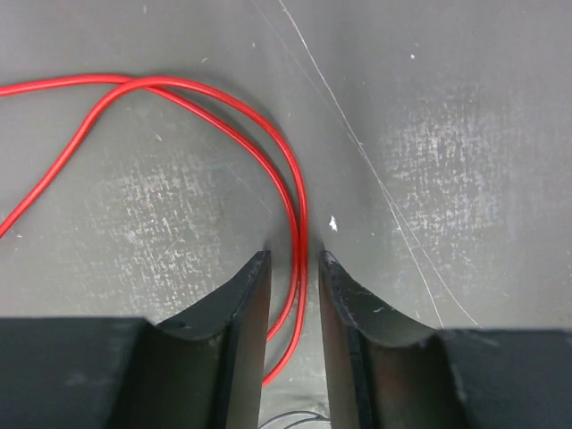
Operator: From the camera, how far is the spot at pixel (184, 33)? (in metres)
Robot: 0.126m
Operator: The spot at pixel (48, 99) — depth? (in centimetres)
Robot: 13.5cm
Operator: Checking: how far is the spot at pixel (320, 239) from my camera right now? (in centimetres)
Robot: 14.9cm
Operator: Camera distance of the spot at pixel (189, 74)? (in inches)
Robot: 5.1in
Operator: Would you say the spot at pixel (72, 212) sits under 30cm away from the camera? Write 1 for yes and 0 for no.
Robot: 1
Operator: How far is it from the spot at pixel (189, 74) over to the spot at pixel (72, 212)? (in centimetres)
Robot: 7.8cm
